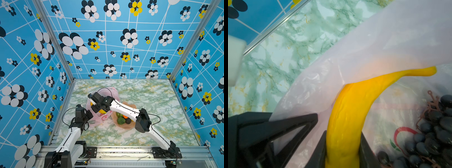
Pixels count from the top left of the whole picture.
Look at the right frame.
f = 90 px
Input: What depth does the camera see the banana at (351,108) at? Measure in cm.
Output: 7.2
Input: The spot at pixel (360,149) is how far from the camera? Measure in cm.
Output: 7.8
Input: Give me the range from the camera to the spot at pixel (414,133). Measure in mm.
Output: 174
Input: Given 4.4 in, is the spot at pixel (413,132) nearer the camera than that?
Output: no
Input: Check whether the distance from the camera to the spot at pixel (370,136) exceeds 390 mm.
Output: no
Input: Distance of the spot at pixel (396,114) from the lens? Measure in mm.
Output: 183
